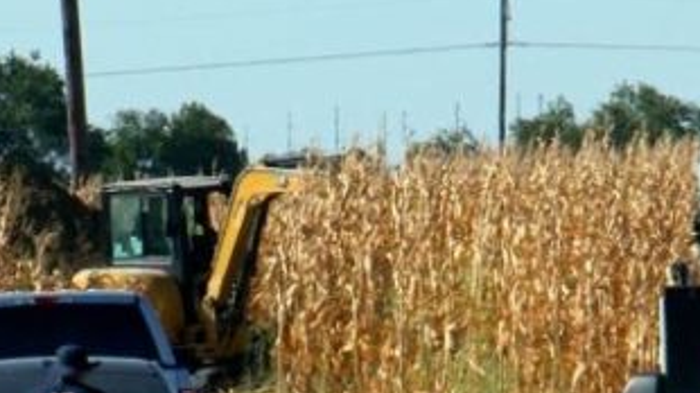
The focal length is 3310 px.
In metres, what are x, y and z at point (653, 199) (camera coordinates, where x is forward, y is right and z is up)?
(29.57, 2.72, -0.03)

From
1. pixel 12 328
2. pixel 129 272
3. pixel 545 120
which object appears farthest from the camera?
pixel 545 120

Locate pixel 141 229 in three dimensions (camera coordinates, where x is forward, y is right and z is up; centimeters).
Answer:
(3759, -237, -37)

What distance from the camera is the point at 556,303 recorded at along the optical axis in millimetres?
29458

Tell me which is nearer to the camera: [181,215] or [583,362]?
[583,362]

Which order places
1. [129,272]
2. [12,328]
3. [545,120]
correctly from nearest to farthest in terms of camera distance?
[12,328]
[129,272]
[545,120]

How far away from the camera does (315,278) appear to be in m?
32.9

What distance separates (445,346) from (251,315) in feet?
15.9

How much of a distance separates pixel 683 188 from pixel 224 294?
7.60 metres

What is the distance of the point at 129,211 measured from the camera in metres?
37.7

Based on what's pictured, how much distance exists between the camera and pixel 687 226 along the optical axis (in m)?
29.1

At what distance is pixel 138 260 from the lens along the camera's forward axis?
37395mm

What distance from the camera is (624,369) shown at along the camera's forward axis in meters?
28.7

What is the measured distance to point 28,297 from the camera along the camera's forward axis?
23553 millimetres

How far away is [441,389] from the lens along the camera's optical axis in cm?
3131

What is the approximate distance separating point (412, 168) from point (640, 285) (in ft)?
17.3

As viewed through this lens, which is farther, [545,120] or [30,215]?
[545,120]

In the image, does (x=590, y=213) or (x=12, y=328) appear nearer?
(x=12, y=328)

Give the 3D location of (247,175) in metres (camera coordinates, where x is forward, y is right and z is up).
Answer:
(36.54, -1.13, 0.24)

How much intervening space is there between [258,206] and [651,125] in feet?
137

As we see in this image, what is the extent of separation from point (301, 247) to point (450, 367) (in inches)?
104

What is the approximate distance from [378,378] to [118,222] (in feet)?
21.6

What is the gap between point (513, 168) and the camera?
3264cm
